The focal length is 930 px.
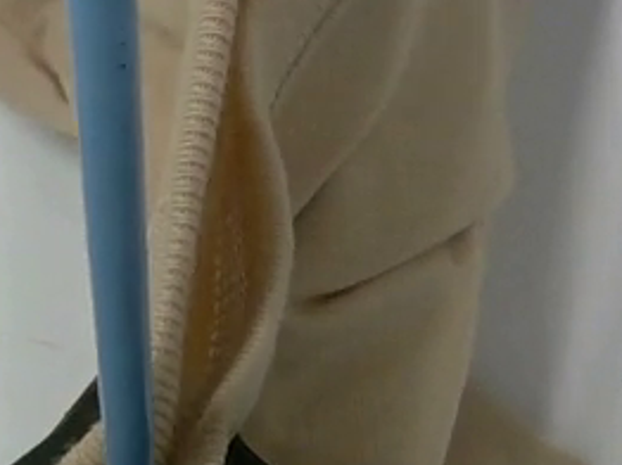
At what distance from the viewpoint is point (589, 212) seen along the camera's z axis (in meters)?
0.27

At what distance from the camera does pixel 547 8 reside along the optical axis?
10.62 inches

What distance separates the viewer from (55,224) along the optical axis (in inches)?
13.45

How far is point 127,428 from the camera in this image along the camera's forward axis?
3.45 inches

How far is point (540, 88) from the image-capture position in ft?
0.89

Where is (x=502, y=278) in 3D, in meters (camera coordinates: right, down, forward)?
(0.055, 0.014, 0.281)

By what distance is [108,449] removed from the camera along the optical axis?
89 mm

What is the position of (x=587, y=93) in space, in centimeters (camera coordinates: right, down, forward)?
(7.5, -3.8, 26.8)

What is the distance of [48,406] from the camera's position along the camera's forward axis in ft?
1.15

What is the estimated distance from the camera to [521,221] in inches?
10.94

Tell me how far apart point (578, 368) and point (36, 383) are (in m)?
0.20

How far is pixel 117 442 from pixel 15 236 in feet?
0.92

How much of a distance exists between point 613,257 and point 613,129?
35mm

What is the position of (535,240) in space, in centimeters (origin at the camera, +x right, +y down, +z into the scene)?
(6.4, 0.3, 27.7)

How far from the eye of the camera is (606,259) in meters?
0.27
